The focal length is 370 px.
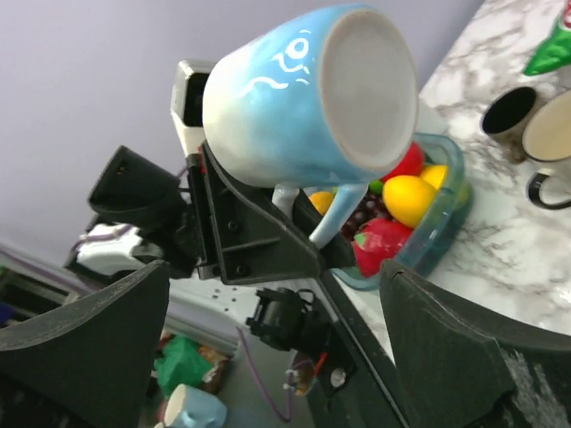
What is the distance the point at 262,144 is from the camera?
6.66 inches

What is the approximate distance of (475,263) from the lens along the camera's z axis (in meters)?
0.461

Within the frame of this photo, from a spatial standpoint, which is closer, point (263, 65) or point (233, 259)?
point (263, 65)

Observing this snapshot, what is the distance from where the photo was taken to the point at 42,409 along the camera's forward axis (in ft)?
0.234

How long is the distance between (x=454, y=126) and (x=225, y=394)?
2.435 ft

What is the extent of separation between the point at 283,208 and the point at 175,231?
15.0 centimetres

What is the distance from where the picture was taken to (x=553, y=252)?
15.17 inches

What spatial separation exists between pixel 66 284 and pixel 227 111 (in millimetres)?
747

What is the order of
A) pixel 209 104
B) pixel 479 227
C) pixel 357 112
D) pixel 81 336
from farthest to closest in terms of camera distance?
1. pixel 479 227
2. pixel 209 104
3. pixel 357 112
4. pixel 81 336

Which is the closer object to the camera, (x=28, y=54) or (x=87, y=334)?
(x=87, y=334)

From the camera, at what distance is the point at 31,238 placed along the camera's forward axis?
2.445 feet

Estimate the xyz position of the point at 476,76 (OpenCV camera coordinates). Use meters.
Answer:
(0.340, -0.246, 0.650)

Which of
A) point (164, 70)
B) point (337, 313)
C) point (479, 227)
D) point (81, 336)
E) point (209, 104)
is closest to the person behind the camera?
point (81, 336)

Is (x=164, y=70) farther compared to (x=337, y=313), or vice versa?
(x=164, y=70)

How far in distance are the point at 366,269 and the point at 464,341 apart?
0.456 meters

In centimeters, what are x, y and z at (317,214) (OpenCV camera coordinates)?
(1.9, 0.0, 22.5)

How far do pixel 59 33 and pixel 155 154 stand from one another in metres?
0.260

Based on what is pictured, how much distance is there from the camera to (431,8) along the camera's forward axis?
766 millimetres

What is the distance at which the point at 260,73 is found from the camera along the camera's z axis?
154 millimetres

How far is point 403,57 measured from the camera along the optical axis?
0.155 meters

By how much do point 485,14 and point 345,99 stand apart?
774 millimetres

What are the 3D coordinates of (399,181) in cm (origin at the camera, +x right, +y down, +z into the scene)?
(15.6, -4.4, 50.1)

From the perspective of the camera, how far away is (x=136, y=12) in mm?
661
